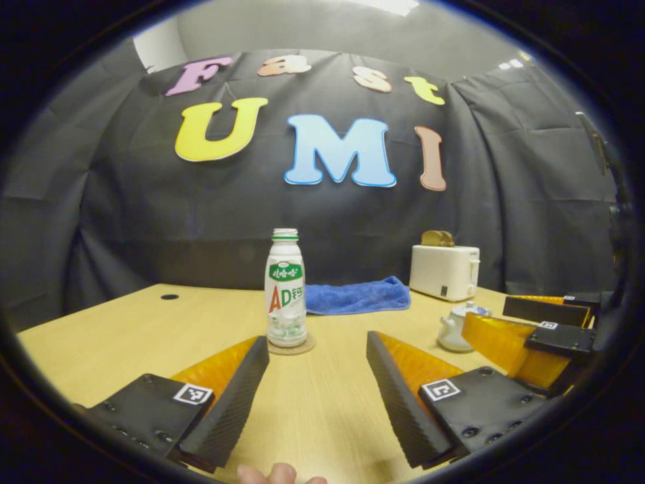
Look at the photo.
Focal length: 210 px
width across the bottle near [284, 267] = 2.5 inches
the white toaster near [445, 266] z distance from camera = 21.3 inches
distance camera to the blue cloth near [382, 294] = 22.0 inches
